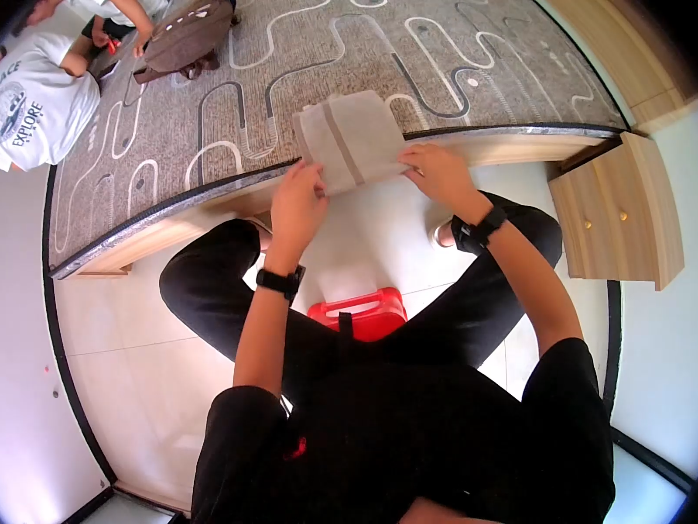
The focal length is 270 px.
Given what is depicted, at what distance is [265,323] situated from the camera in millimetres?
329

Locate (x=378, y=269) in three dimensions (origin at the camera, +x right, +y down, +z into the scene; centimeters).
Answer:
(9.3, 2.4, 84.7)

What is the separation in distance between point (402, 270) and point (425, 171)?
526 mm

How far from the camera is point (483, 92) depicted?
17.37 inches

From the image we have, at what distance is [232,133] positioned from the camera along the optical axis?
1.492 feet

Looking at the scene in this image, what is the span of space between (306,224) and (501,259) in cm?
26.7

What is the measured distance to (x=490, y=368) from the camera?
0.76 meters

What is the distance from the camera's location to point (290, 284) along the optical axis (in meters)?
0.35

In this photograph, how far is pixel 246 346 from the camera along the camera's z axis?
1.077 ft

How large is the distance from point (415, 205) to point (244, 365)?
0.70 m

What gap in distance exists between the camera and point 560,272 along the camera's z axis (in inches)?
31.21

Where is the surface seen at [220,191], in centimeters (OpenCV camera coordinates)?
(-24.3, -13.8, 45.8)

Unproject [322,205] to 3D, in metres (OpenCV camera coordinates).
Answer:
(-0.038, -0.084, 0.391)

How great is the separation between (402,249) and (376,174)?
45.6 cm

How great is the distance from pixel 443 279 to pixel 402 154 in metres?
0.56

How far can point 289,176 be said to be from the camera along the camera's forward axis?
0.38m

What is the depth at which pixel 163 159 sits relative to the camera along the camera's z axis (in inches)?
18.08
